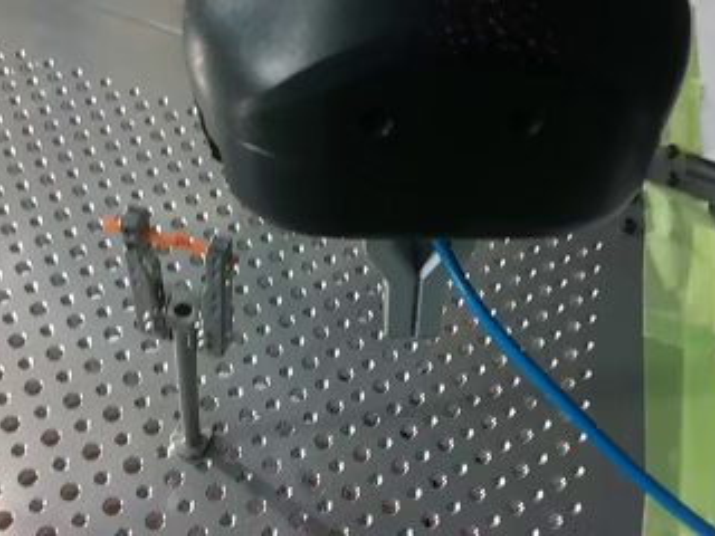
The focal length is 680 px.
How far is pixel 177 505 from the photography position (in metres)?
0.306

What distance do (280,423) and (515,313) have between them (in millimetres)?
154

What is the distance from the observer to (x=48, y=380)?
0.329 metres

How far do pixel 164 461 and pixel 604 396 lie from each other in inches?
9.34

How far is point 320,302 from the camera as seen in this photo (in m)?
0.382

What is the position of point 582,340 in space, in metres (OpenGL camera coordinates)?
(0.132, -0.043, -0.397)

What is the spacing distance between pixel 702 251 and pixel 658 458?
16.0 centimetres

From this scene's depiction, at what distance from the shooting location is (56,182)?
40.0 cm

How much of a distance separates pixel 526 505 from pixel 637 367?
0.116 meters

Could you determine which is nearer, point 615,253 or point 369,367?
point 369,367

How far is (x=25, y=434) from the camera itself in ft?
1.026

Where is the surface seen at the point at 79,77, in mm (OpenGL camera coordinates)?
(-182, 125, -452)

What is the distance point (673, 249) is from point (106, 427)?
36.2 cm

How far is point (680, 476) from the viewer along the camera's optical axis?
0.357m

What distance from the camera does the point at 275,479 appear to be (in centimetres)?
32.0

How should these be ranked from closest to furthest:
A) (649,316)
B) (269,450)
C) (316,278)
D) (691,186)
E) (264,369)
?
(269,450) < (264,369) < (316,278) < (649,316) < (691,186)

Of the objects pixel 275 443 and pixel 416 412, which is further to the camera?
pixel 416 412

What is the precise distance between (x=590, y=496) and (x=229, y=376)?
195mm

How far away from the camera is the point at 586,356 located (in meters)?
0.391

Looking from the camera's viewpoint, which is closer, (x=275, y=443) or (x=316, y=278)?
(x=275, y=443)

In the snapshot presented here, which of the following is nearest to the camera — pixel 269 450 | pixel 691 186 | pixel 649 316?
pixel 269 450

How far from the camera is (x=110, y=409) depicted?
32.8cm

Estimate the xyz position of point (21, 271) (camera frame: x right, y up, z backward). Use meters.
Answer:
(-0.181, -0.002, -0.369)
